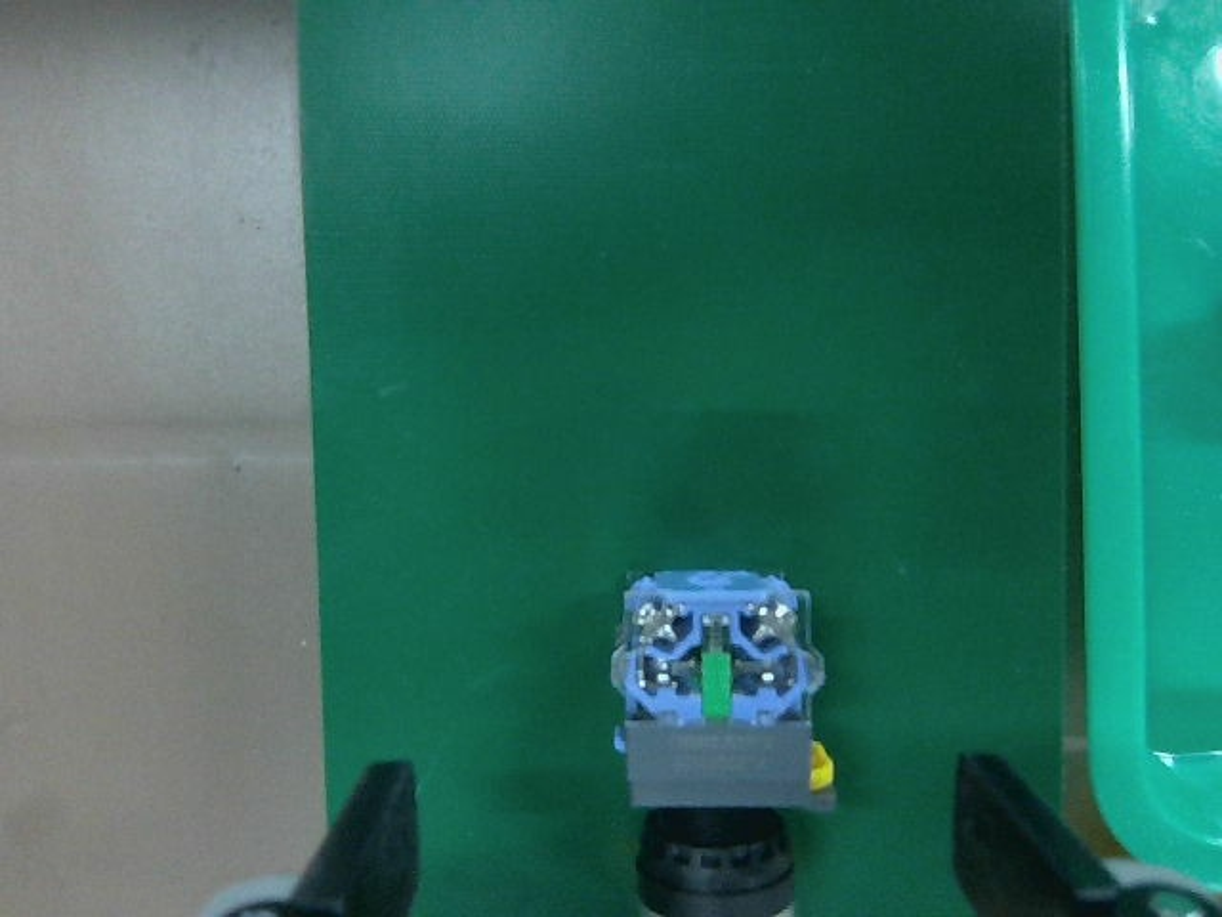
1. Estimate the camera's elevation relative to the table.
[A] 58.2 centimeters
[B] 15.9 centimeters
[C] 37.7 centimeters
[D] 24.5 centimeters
[D]
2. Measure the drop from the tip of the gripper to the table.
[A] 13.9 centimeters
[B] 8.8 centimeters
[B]
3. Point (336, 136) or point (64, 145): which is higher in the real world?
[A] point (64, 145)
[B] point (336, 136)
[B]
